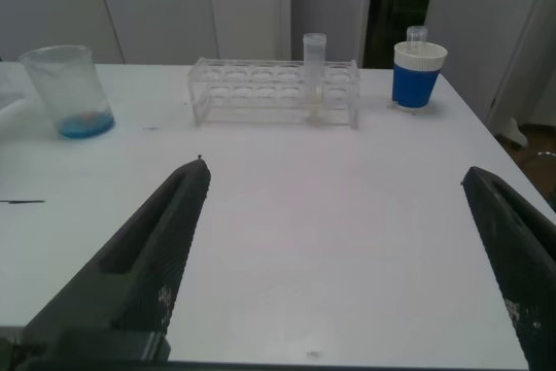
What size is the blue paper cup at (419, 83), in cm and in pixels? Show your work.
Real size ≈ 9.6 cm
Endpoints: (418, 108), (421, 45)
Size in the image = √((421 − 418)² + (108 − 45)²) = 63 px
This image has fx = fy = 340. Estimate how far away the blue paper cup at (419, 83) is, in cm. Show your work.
Distance from the camera = focal length × real size / size in the image = 340 × 9.6 / 63 = 51.8 cm
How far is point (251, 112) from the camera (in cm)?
49.9
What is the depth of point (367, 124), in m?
0.50
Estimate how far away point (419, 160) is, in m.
0.43
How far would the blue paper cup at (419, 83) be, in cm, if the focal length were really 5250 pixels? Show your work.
Distance from the camera = focal length × real size / size in the image = 5250 × 9.6 / 63 = 800.0 cm
